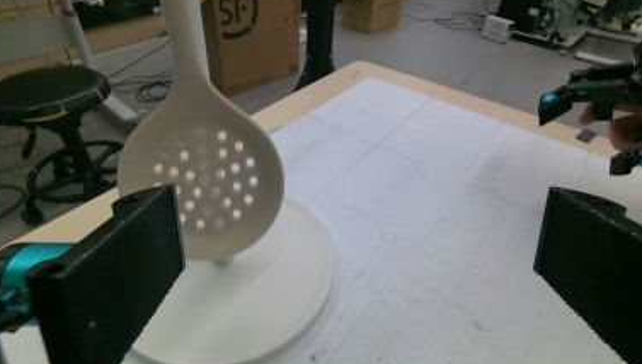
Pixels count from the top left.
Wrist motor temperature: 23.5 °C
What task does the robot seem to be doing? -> It seems to be handling a slotted kitchen utensil on a table.
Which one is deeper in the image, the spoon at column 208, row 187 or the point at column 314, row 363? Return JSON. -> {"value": "point at column 314, row 363"}
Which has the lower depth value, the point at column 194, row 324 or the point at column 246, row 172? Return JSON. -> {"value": "point at column 246, row 172"}
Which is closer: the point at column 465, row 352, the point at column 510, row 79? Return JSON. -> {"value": "point at column 465, row 352"}
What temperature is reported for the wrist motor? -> 23.5 °C
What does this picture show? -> A pale slotted spoon stands upright over a round white plate or board on a white-covered table, with black gripper jaws in front and a stool and cardboard boxes behind.
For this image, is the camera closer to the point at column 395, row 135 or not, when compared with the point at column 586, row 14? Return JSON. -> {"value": true}
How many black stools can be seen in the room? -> One
